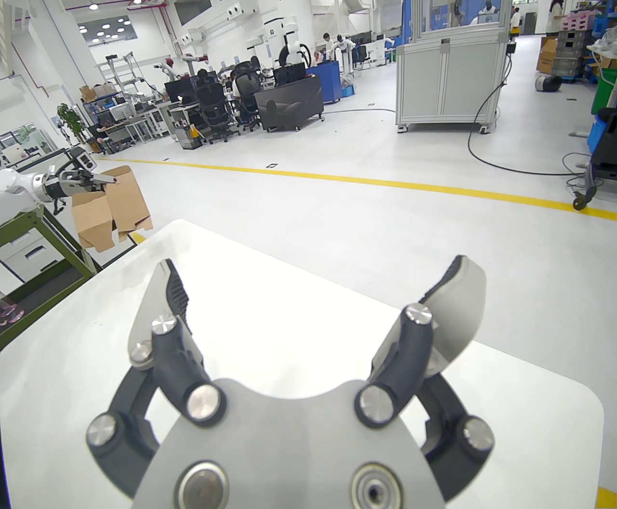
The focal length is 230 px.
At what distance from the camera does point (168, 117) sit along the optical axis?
3.431 m

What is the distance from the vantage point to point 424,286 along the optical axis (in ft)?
3.621

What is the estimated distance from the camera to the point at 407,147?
2.458m

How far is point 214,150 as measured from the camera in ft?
11.618

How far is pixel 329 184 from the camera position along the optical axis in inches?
83.10

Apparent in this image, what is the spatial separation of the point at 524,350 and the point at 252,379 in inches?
40.61

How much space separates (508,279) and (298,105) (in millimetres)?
3312

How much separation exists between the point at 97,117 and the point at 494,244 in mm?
5271

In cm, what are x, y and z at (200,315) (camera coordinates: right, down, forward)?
(-20.9, 15.8, 45.3)

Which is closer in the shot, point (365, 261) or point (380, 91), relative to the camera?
point (365, 261)

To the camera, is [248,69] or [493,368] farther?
[248,69]

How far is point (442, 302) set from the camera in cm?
7.9

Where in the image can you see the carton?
[109,207]

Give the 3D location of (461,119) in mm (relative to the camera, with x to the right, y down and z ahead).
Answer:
(1717, -1287, 2434)

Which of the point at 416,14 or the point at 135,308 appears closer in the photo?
the point at 135,308

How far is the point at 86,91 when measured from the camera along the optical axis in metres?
3.255

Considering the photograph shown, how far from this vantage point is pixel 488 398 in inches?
10.23

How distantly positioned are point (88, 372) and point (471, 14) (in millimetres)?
4369
